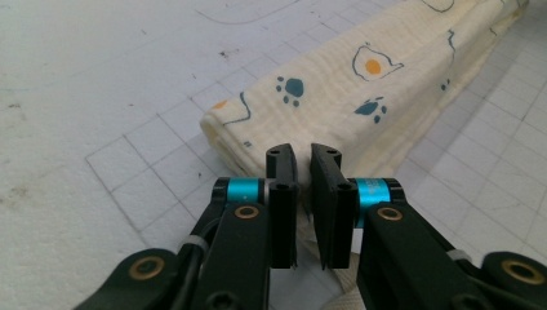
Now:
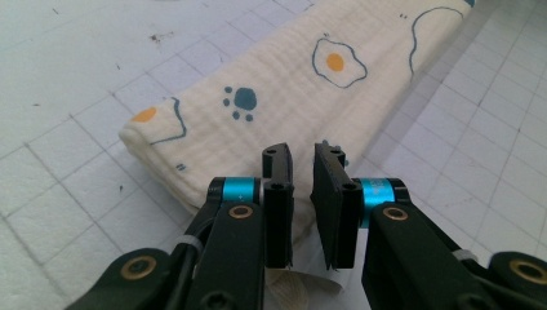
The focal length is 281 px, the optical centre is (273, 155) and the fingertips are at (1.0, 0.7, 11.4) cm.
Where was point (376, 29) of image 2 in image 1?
[413, 44]
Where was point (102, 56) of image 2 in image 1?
[181, 67]
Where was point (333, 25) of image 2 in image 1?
[374, 37]
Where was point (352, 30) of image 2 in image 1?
[392, 43]
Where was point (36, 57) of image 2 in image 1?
[130, 68]
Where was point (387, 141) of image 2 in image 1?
[432, 147]
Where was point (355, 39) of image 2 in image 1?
[393, 51]
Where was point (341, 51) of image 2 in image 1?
[379, 58]
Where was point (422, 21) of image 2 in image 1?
[457, 40]
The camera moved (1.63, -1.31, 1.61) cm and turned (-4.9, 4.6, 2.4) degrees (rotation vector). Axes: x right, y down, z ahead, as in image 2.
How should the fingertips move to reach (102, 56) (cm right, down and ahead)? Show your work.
Match in image 1: (181, 67)
Lens distortion: small
Without the rotation = (181, 67) rotated by (4.9, -4.6, -2.4) degrees = (147, 41)
Shift in x = 147 - 102 = 45 px
Pixels from centre = 147 - 273 = -126 px
Depth = (focal length · move right - pixels from centre · move ahead) / shift = (281 · 1.63 - (-126) · 1.61) / 45 = (458.03 - (-202.86)) / 45 = 660.89 / 45 = 14.7 cm
Right of the camera ≈ -9.1 cm
Down from the camera ≈ -5.2 cm
Offset = (right, down, depth) - fingertips = (-9.1, -5.2, 14.7) - (1.0, 0.7, 11.4) = (-10.1, -5.9, 3.3) cm
Is that point where the fingertips would close? no
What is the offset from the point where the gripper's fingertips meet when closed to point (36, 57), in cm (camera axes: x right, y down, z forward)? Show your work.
Match in image 1: (130, 68)
Lens distortion: small
Without the rotation = (130, 68) rotated by (4.9, -4.6, -2.4) degrees = (91, 43)
Shift in x = 91 - 36 = 55 px
Pixels from centre = 91 - 273 = -182 px
Depth = (focal length · move right - pixels from centre · move ahead) / shift = (281 · 1.63 - (-182) · 1.61) / 55 = (458.03 - (-293.02)) / 55 = 751.05 / 55 = 13.7 cm
Right of the camera = (x - centre x) · depth / focal length = (36 - 273) · 13.7 / 281 = -11.6 cm
Down from the camera = (y - centre y) · depth / focal length = (57 - 155) · 13.7 / 281 = -4.8 cm
Offset = (right, down, depth) - fingertips = (-11.6, -4.8, 13.7) - (1.0, 0.7, 11.4) = (-12.6, -5.5, 2.3) cm
Is that point where the fingertips would close? no
